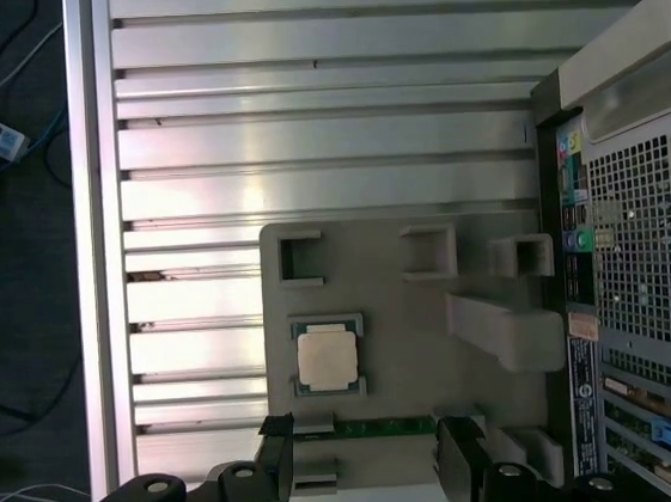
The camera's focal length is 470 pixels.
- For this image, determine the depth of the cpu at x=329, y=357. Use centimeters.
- 34.8cm
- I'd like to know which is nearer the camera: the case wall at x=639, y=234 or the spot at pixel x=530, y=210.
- the case wall at x=639, y=234
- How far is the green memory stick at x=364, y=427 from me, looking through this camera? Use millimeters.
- 350mm
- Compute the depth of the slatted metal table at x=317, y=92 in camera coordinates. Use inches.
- 14.6in
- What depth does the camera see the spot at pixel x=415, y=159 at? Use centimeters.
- 37.4cm
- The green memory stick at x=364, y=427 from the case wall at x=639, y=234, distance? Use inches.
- 8.8in
